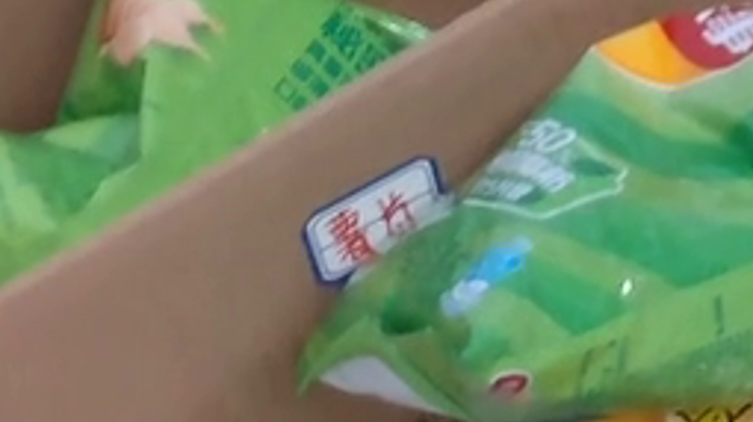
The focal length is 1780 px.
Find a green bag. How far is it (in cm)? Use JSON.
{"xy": [751, 193], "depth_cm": 38.9}
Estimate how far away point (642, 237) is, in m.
0.36
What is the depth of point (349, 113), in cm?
43.4
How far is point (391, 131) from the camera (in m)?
0.45
